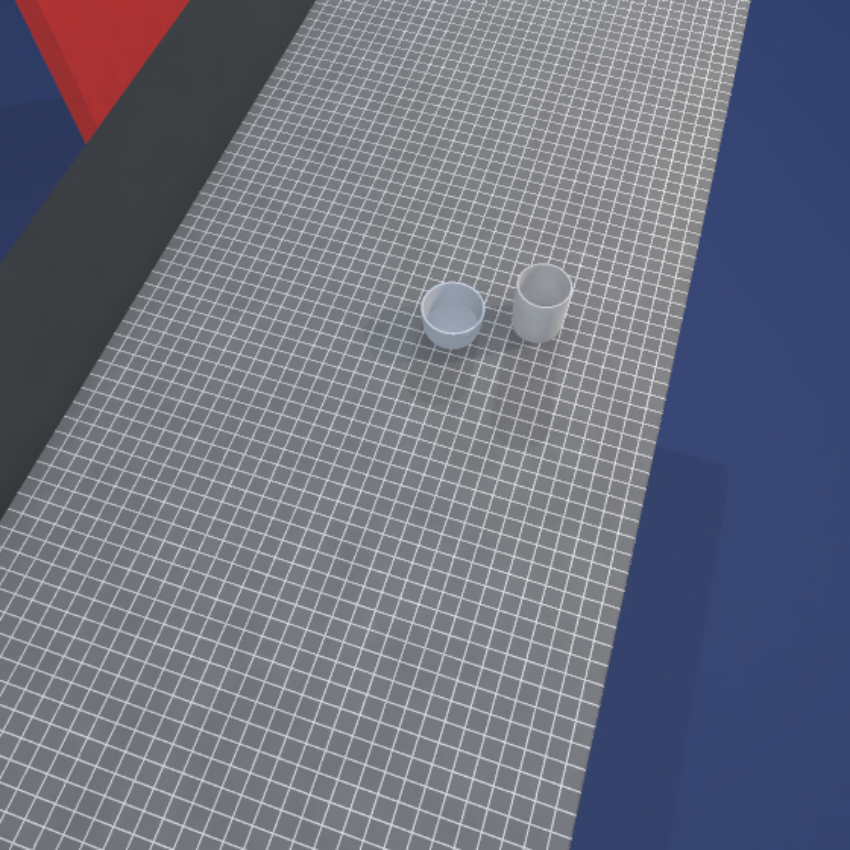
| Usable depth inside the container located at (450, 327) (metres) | 0.037 |
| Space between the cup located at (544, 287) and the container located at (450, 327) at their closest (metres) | 0.037 |
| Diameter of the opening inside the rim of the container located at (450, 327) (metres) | 0.075 |
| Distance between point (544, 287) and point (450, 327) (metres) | 0.130 |
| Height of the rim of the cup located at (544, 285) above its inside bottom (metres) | 0.076 |
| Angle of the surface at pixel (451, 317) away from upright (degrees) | 90 |
